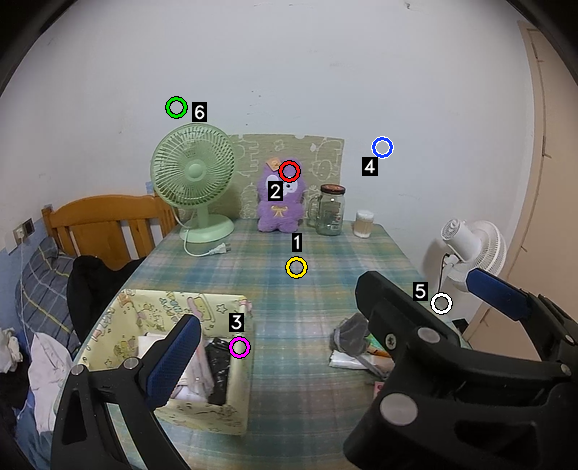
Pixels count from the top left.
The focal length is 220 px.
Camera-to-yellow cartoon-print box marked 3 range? It's 20.5 cm away.
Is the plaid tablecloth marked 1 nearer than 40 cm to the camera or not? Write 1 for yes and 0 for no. 0
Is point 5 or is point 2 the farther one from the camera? Point 5, by depth.
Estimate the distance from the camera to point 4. Somewhere near 62.4 cm.
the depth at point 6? The depth is 53.0 cm.
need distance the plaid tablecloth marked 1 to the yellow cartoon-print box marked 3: The distance is about 31.0 cm.
